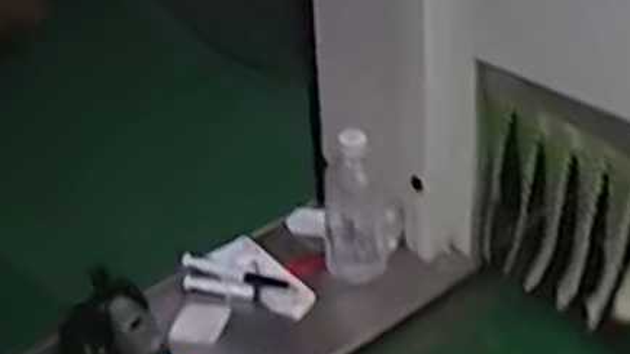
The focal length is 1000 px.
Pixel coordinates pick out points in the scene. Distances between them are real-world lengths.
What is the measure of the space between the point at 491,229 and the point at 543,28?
22.4 cm

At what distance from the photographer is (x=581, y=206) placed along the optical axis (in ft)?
3.287

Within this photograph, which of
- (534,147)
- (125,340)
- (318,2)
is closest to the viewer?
(125,340)

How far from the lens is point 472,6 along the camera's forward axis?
1.027 metres

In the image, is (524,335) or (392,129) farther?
(392,129)

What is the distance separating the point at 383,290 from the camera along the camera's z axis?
1.094m

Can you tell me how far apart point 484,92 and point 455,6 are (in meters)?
0.093

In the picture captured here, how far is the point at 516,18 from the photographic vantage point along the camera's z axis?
105.0cm

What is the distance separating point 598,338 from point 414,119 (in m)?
0.316

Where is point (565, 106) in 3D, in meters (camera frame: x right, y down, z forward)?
(0.240, -0.068, 0.954)

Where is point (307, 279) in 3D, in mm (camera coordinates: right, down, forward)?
(-9, 118, 1155)

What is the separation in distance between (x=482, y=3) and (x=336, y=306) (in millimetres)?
355

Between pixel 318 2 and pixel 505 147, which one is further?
pixel 318 2

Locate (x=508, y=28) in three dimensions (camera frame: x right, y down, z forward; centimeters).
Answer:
(20.4, -15.6, 105.1)

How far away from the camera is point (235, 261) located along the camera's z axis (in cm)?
113.8

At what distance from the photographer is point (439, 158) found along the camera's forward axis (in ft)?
3.590

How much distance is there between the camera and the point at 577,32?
3.518ft

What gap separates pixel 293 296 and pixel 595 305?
0.324 meters

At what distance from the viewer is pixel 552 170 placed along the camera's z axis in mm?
1007

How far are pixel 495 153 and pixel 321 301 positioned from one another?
0.246 m

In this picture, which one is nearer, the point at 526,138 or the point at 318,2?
the point at 526,138

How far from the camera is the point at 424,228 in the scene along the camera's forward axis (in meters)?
1.114

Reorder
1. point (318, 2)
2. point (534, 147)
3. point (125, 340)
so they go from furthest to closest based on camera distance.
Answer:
1. point (318, 2)
2. point (534, 147)
3. point (125, 340)
